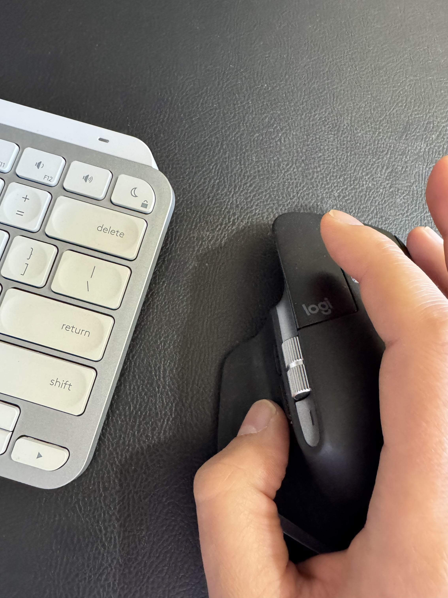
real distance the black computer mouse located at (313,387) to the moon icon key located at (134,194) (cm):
8.7
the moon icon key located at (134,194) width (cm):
1.5
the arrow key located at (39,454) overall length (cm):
1.6
